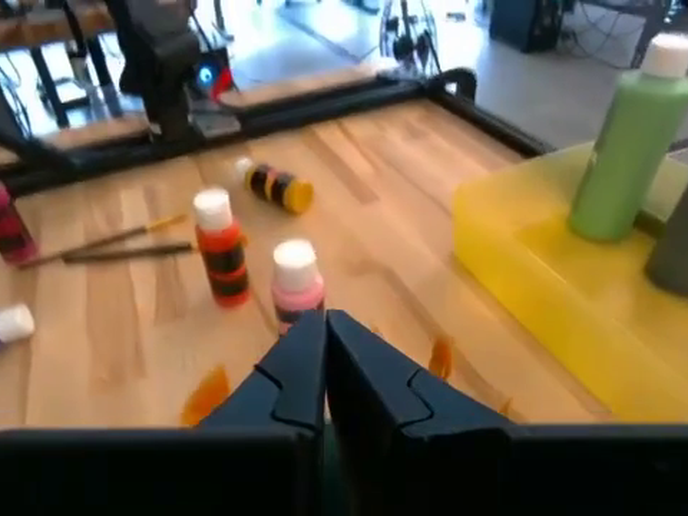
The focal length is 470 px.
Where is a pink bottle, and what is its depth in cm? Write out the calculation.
Position in the image: (298, 288)
Opposite edges: (272, 289), (323, 279)
Span in pixels = sqrt((323 - 272)^2 + (289 - 279)^2) = 52 px
Physical span: about 3.3 cm
Depth = focal length * physical span / span in pixels = 470 * 3.3 / 52 = 29.8 cm
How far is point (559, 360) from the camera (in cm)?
32.2
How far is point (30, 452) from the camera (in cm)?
3.5
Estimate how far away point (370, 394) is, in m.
0.067
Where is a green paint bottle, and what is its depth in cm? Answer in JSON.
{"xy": [655, 88], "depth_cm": 33.2}
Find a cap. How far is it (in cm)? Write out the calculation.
Position in the image: (671, 50)
Opposite edges: (662, 76), (676, 33)
Span in pixels = sqrt((676 - 662)^2 + (76 - 33)^2) = 45 px
Physical span: about 3.1 cm
Depth = focal length * physical span / span in pixels = 470 * 3.1 / 45 = 32.4 cm
